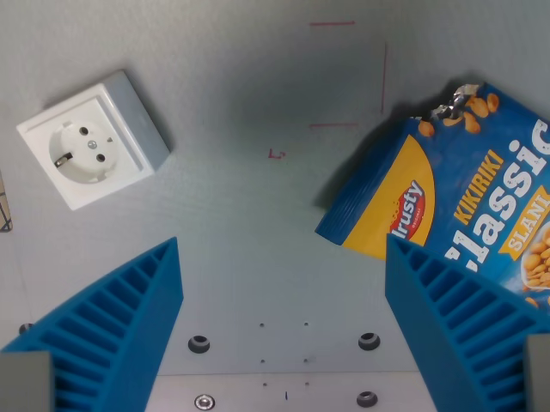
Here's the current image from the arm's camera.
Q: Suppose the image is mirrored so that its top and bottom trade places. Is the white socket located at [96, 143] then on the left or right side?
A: left
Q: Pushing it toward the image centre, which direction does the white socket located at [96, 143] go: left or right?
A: right
